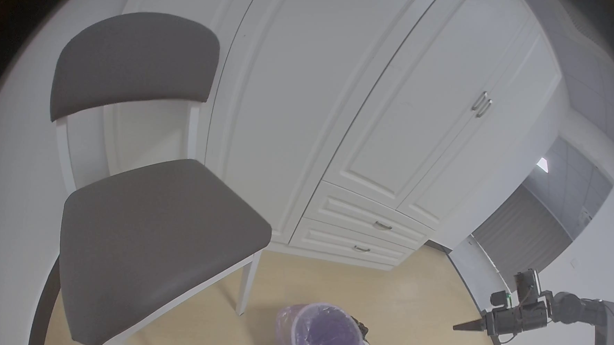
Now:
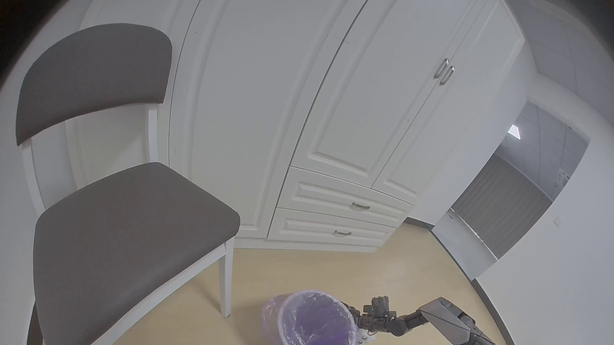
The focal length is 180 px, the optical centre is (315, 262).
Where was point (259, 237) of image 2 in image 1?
[281, 242]
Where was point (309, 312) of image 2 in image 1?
[320, 323]
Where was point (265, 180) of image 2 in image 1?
[296, 190]
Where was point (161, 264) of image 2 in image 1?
[196, 268]
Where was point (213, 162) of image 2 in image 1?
[248, 167]
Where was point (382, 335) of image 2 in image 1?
out of view
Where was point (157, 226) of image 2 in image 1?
[193, 228]
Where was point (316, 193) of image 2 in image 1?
[343, 208]
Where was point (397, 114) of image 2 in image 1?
[431, 141]
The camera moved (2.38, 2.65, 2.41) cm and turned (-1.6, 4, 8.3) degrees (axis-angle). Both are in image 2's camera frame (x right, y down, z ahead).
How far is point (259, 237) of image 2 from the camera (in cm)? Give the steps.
Same point in image 1: (281, 242)
Lens distortion: small
With the camera's turn undone = (281, 242) rotated by (1.6, -4, -8.3) degrees = (265, 243)
Parallax in x = 265 - 259 = 6 px, too small to triangulate
Estimated depth: about 81.1 cm
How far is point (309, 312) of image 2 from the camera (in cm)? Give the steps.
Same point in image 1: (320, 323)
Lens distortion: small
With the camera's turn undone = (320, 323) rotated by (1.6, -4, -8.3) degrees = (316, 317)
Parallax in x = 316 - 309 = 7 px, too small to triangulate
Estimated depth: about 57.4 cm
